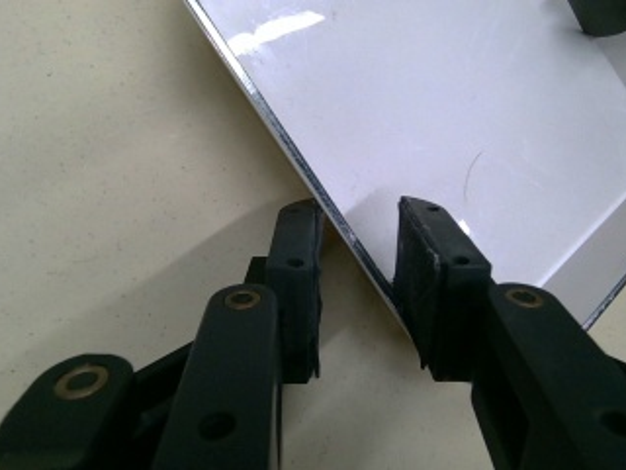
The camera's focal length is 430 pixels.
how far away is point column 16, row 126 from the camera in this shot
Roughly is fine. about 10 centimetres
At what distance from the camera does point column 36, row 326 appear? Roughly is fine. about 9 centimetres
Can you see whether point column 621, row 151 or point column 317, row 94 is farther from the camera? point column 621, row 151
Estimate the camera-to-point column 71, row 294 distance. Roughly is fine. about 9 centimetres
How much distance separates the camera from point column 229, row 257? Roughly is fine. about 10 centimetres
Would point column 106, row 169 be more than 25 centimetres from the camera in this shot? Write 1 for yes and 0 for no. 0
